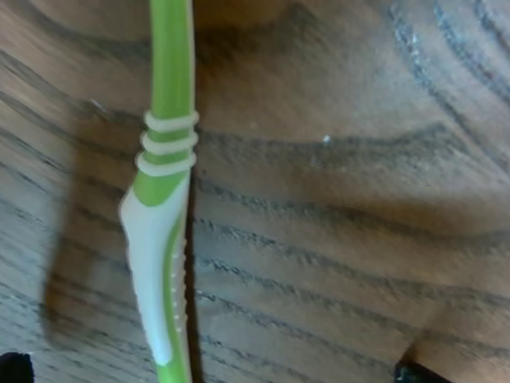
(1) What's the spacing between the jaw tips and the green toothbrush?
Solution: 4.3 cm
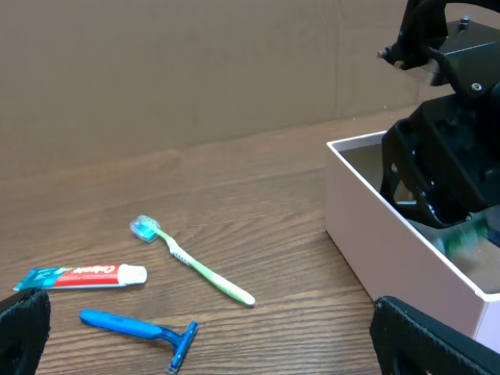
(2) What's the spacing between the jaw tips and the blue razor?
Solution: 22.1 cm
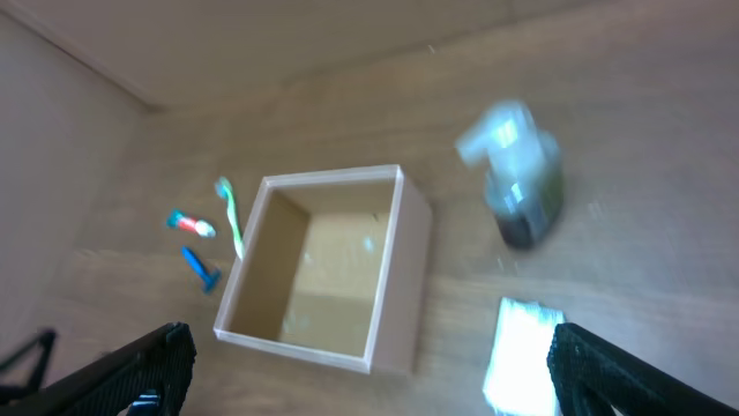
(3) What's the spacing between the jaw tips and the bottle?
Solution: 24.1 cm
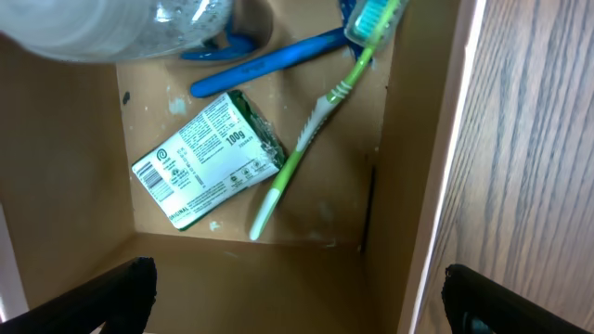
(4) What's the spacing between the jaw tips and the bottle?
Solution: 9.3 cm
